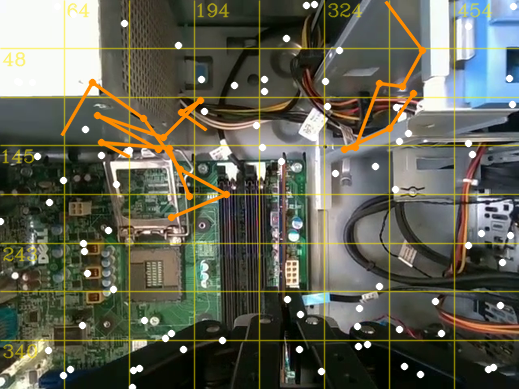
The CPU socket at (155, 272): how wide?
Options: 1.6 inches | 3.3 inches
1.6 inches
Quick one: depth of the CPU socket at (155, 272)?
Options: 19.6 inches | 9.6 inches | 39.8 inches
9.6 inches
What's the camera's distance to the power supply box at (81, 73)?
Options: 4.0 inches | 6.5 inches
4.0 inches
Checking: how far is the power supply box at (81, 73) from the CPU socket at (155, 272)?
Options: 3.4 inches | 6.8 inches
6.8 inches
